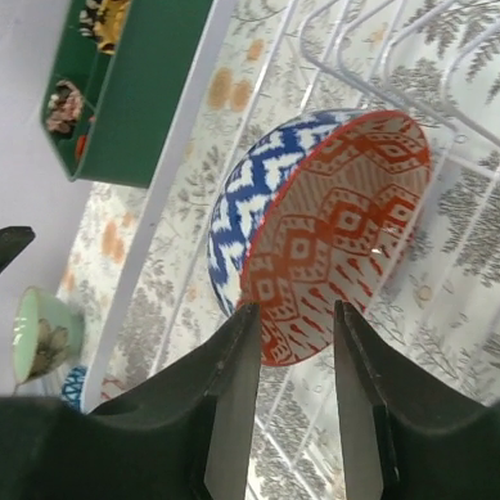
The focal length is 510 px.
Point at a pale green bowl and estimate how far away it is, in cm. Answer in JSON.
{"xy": [48, 332], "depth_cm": 58.9}
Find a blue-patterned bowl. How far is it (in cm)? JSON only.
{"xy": [270, 162], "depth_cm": 18.8}
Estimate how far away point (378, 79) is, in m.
0.31
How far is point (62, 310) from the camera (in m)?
0.62
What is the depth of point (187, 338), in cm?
44.0
